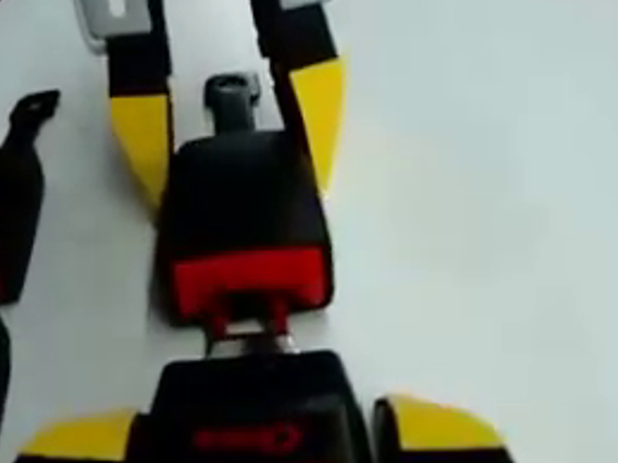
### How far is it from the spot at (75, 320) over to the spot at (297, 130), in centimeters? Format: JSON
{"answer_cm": 10.2}

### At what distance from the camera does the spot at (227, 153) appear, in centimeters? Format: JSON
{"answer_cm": 17.0}

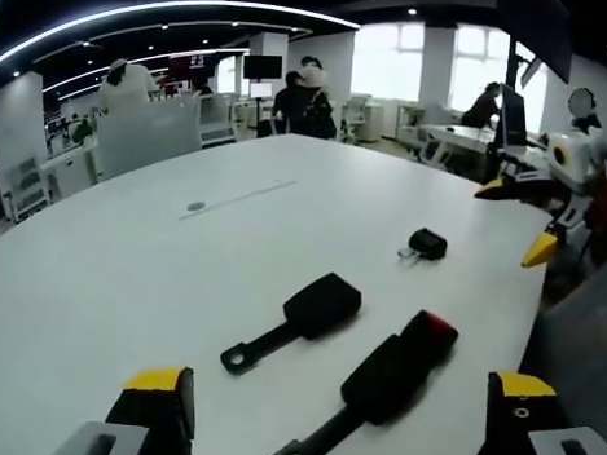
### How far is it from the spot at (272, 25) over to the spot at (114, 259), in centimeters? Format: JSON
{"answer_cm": 631.3}

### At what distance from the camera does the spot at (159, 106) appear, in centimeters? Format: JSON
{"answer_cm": 100.4}

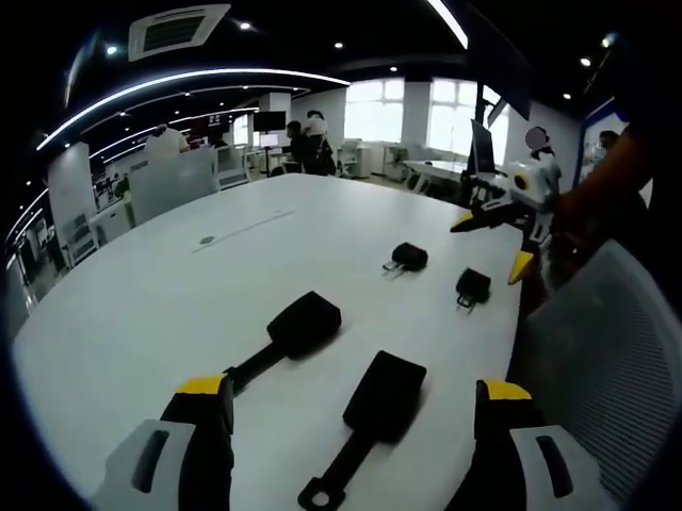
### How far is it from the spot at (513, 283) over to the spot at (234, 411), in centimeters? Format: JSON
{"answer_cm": 33.6}

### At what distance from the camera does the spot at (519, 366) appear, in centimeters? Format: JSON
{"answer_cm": 20.8}

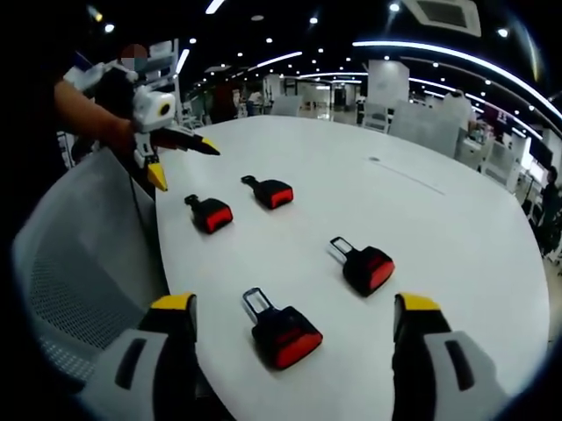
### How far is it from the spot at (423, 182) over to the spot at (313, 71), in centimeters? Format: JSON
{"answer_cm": 692.3}

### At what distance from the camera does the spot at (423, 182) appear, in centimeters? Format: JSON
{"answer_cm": 41.1}

